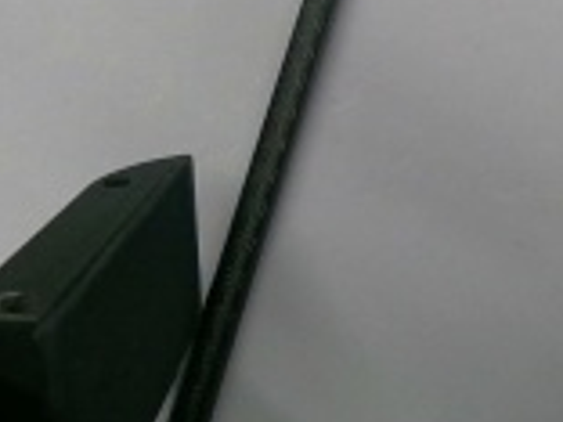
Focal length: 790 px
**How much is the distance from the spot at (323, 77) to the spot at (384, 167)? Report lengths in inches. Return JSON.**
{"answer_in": 0.7}

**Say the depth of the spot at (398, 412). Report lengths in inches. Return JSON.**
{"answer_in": 4.1}

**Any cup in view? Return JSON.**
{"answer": false}

